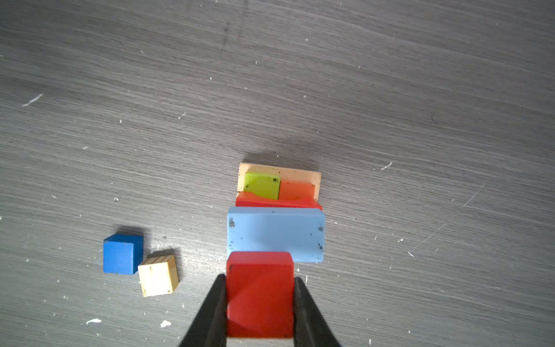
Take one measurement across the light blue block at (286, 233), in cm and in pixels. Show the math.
Actual span ≈ 6.0 cm
Edges: (227, 232), (324, 235)
Span in the image = √((324 - 227)² + (235 - 232)²) = 97 px
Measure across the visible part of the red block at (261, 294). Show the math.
Actual span ≈ 2.7 cm
Edges: (226, 294), (293, 294)
Span in the image = 293 - 226 = 67 px
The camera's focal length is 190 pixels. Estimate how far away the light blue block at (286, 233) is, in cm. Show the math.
Distance from the camera = focal length × actual span / span in the image = 190 × 6.0 / 97 = 11.8 cm
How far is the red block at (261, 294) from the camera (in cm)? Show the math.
Distance from the camera = focal length × actual span / span in the image = 190 × 2.7 / 67 = 7.7 cm
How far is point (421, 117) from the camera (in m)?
0.183
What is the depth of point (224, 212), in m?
0.194
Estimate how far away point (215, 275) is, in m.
0.202
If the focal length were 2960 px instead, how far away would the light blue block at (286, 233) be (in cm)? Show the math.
Distance from the camera = focal length × actual span / span in the image = 2960 × 6.0 / 97 = 183.1 cm
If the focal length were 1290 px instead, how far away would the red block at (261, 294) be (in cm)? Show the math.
Distance from the camera = focal length × actual span / span in the image = 1290 × 2.7 / 67 = 52.0 cm
